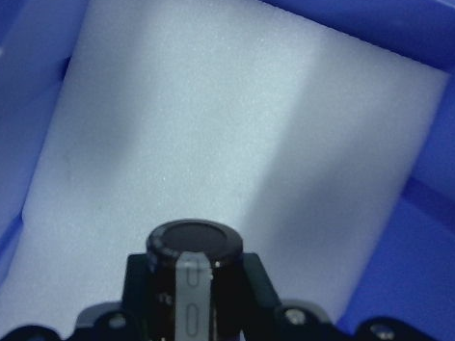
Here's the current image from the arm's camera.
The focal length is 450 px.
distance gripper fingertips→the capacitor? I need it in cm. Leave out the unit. 3.1
